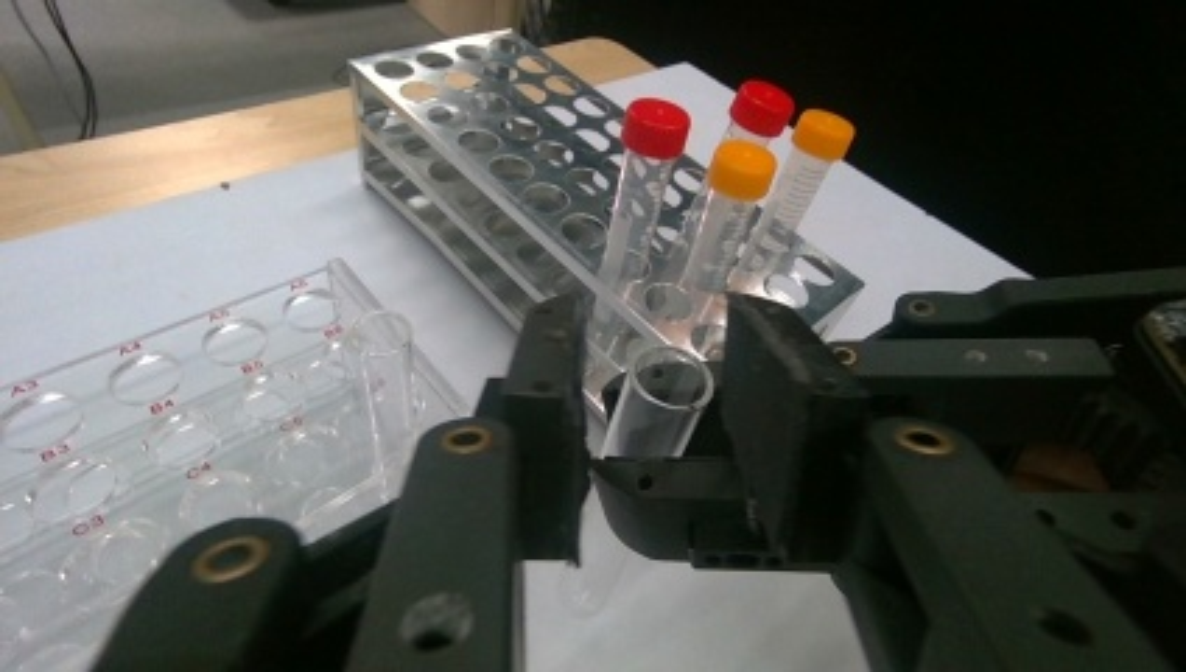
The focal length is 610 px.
Which vertical line of a 3x3 composition grid lies farther from the orange cap at (826, 133): right or left?
Answer: left
For the shortest reach from an image edge to the orange cap at (826, 133), should the arm enter from the right or left edge?
Answer: right
